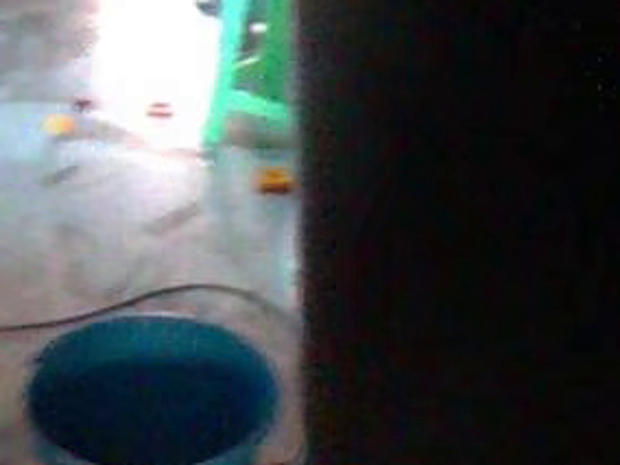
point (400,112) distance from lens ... 4.9 cm
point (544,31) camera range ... 4.6 cm
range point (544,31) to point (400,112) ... 0.9 cm
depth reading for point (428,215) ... 5.1 cm
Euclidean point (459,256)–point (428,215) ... 0.3 cm
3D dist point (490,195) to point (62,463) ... 84.8 cm
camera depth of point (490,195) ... 5.0 cm
